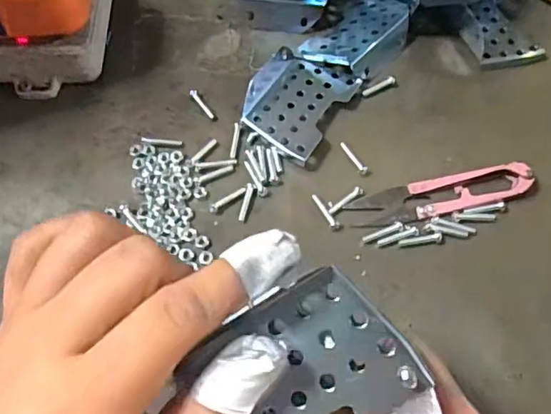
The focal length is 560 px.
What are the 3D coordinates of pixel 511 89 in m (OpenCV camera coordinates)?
(0.146, -0.073, 0.348)

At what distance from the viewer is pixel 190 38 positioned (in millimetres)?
356

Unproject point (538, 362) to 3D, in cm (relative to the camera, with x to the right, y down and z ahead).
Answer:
(12.7, 7.5, 27.1)

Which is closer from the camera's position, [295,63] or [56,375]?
[56,375]

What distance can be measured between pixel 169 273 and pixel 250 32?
0.24 metres

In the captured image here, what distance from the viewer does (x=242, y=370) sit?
0.492 ft

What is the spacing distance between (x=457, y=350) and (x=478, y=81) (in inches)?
6.79

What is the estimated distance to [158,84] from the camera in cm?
33.7

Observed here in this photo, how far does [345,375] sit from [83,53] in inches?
9.42

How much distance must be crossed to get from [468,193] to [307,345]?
0.17 metres

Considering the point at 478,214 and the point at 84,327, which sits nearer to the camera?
the point at 84,327

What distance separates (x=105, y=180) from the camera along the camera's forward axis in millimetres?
305

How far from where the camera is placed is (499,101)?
34.4 cm

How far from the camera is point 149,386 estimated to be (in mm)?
143

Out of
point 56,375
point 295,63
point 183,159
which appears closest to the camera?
point 56,375

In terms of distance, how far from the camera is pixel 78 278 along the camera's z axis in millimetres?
155

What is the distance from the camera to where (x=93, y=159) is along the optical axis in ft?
1.02

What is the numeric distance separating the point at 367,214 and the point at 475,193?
0.201ft

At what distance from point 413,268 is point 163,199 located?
0.14 m

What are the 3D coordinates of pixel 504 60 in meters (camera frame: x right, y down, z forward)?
(0.144, -0.092, 0.353)

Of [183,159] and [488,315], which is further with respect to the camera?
[183,159]

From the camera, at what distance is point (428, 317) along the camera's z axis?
0.906 feet

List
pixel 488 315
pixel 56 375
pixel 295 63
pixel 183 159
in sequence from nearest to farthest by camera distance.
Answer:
pixel 56 375 < pixel 488 315 < pixel 183 159 < pixel 295 63
